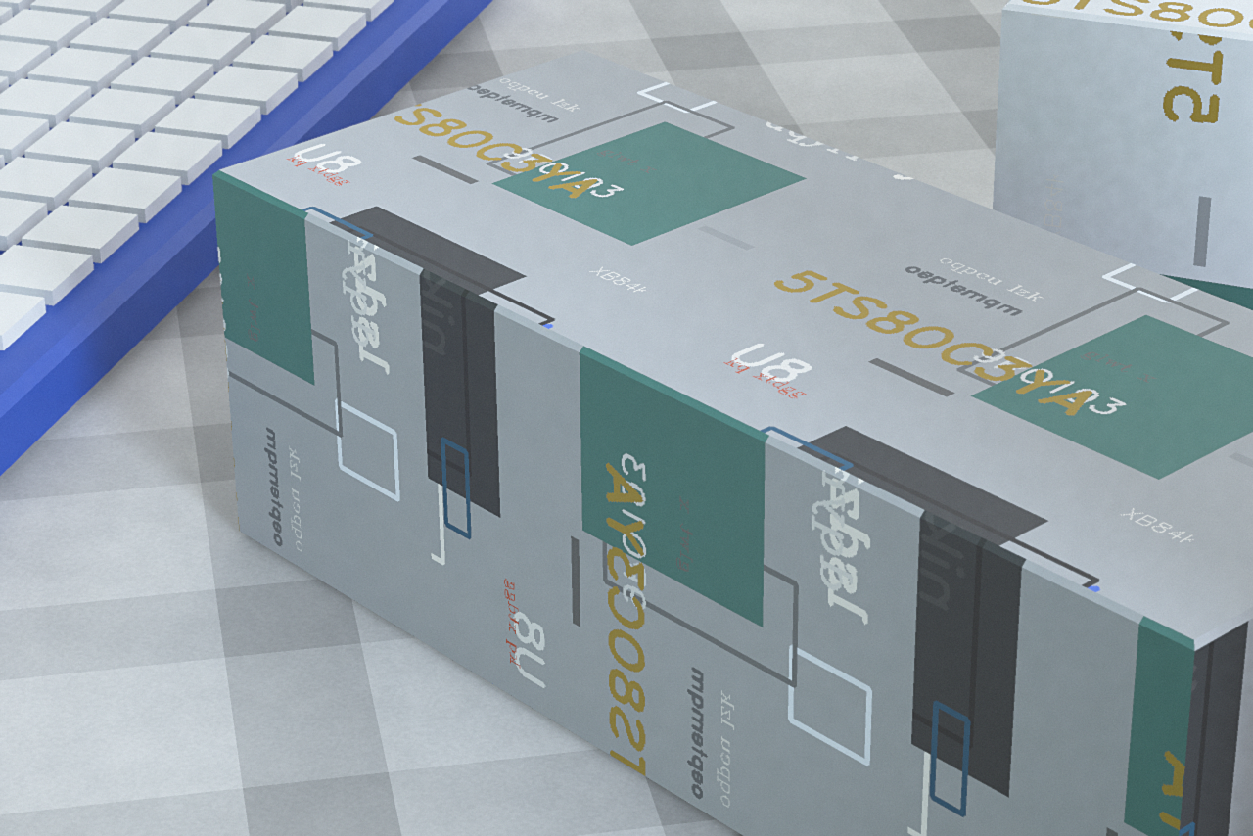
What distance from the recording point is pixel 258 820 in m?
0.448

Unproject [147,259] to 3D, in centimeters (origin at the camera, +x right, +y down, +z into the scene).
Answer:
(-8.8, -2.9, 58.4)

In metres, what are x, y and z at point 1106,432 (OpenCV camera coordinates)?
(0.062, 0.002, 0.411)

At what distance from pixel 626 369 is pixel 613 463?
0.050 ft

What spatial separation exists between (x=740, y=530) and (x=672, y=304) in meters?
0.041

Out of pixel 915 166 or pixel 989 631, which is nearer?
pixel 989 631

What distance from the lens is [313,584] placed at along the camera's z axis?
50.6 centimetres

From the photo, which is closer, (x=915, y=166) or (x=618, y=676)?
(x=618, y=676)

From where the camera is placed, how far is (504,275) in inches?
17.92

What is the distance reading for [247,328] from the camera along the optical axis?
0.498 m

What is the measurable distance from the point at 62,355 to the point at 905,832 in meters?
0.204

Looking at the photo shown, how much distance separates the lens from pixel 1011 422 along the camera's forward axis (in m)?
0.413

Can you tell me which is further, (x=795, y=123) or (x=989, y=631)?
(x=795, y=123)

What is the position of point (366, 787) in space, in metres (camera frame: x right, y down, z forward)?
(-0.037, 0.053, 0.455)

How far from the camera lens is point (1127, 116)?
1.623 ft

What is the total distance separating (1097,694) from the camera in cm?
37.9

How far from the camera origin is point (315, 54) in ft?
2.194

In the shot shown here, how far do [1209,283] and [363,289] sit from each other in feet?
0.444

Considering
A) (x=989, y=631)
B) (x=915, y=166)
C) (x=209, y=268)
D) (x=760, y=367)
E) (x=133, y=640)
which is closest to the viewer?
(x=989, y=631)

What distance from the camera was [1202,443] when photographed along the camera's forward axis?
0.407 meters

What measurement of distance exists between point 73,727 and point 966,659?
5.75 inches

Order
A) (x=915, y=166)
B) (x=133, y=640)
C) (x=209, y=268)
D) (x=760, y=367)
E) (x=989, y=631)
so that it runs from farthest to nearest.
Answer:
(x=915, y=166)
(x=209, y=268)
(x=133, y=640)
(x=760, y=367)
(x=989, y=631)

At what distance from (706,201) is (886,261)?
3.4 centimetres
